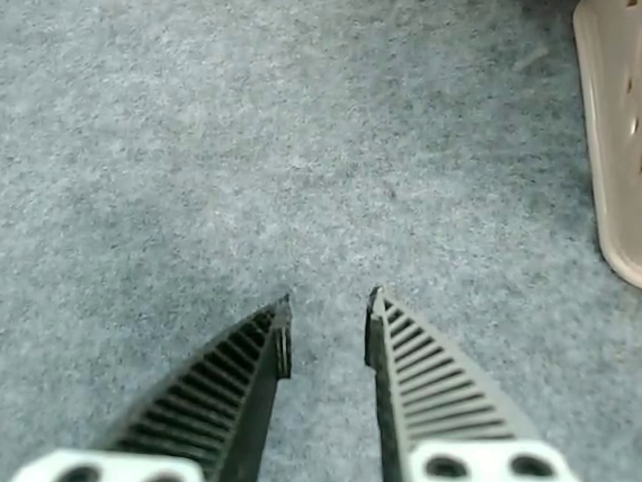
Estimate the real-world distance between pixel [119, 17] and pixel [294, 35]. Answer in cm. ~11 cm
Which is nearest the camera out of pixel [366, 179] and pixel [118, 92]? pixel [366, 179]
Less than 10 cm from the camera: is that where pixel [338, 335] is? no
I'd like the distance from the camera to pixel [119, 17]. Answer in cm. ~28 cm
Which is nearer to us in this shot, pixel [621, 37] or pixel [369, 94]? pixel [621, 37]
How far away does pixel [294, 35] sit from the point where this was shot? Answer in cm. ~25 cm
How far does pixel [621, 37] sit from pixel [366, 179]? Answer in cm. ~10 cm
